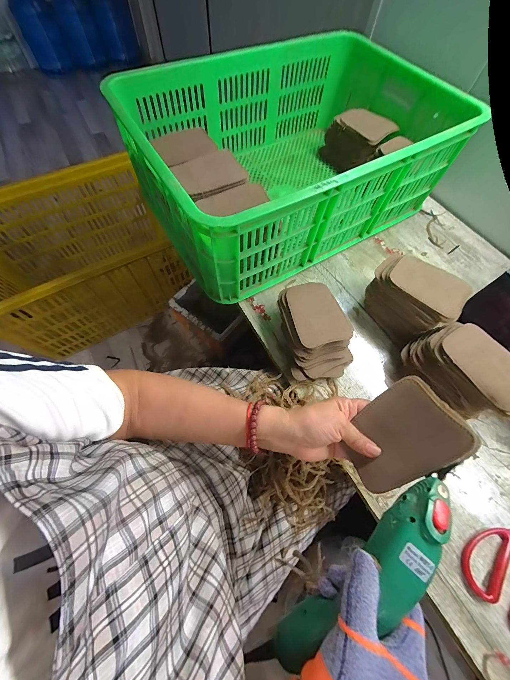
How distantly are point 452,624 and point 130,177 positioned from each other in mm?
1539

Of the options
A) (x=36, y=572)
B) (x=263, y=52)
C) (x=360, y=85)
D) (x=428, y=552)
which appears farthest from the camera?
(x=360, y=85)

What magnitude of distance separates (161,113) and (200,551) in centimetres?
78.0

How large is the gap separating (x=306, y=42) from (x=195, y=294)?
0.77 m

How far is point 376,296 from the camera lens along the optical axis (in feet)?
1.53

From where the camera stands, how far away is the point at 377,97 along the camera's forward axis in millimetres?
680

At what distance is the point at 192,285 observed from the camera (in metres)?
1.00

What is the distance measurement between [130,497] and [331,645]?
0.18 m

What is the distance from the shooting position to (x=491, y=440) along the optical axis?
41.0cm

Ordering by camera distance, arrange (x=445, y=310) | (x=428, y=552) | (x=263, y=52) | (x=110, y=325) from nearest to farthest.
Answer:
1. (x=428, y=552)
2. (x=445, y=310)
3. (x=263, y=52)
4. (x=110, y=325)

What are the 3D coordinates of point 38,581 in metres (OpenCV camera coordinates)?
(-0.123, 0.137, 0.143)

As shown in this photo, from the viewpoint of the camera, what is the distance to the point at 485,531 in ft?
1.16

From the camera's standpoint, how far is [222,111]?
60.8 centimetres

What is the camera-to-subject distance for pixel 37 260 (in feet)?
3.67

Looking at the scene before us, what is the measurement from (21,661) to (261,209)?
402 millimetres

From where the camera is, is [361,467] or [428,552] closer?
[428,552]

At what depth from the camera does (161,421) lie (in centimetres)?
29.7

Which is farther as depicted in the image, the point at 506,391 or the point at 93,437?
the point at 506,391

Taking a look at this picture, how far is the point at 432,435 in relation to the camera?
0.25 m

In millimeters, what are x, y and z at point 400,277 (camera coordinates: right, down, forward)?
(245, -106, 426)

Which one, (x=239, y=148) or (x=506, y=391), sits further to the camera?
(x=239, y=148)

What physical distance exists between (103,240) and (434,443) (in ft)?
4.84

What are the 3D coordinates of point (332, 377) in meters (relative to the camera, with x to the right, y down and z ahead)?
(0.135, 0.066, 0.439)
